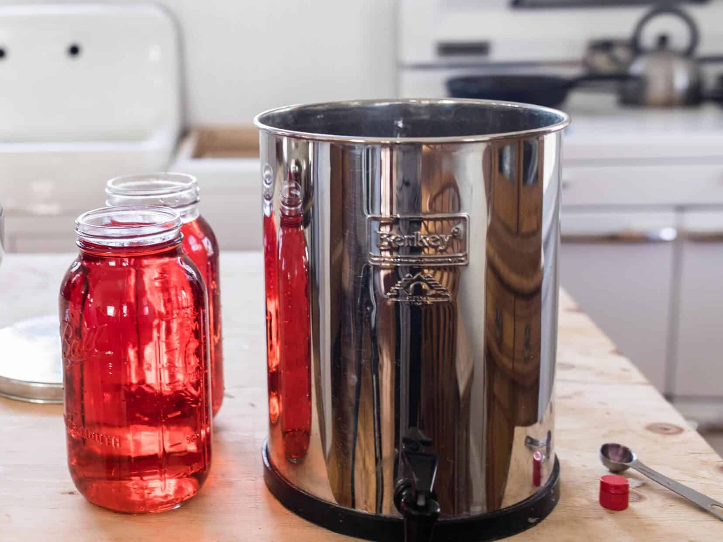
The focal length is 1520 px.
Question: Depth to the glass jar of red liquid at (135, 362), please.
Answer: Roughly 116.0 centimeters

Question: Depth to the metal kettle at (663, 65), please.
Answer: Roughly 328.1 centimeters

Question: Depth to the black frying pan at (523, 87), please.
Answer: Roughly 309.0 centimeters

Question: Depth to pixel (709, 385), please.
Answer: Roughly 291.4 centimeters

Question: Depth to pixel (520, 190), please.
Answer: Roughly 108.7 centimeters

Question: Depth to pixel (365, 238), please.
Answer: Roughly 108.1 centimeters

